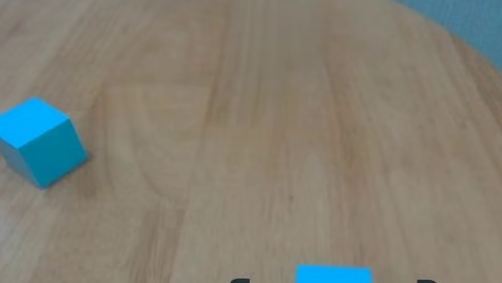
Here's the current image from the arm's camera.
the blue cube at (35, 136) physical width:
4.1 cm
